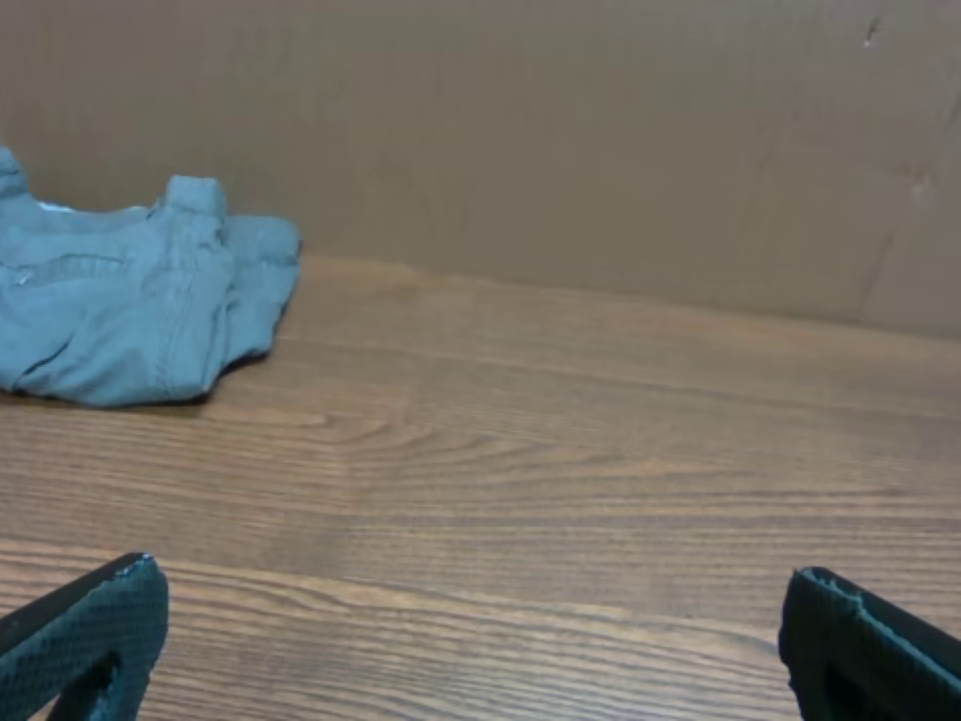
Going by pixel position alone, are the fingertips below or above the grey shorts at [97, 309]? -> below
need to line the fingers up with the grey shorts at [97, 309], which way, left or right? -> left
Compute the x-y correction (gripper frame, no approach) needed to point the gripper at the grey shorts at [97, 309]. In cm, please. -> left: 24.1 cm, down: 7.7 cm
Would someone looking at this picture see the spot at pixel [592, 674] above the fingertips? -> no
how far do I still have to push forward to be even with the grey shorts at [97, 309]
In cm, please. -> ~31.0 cm
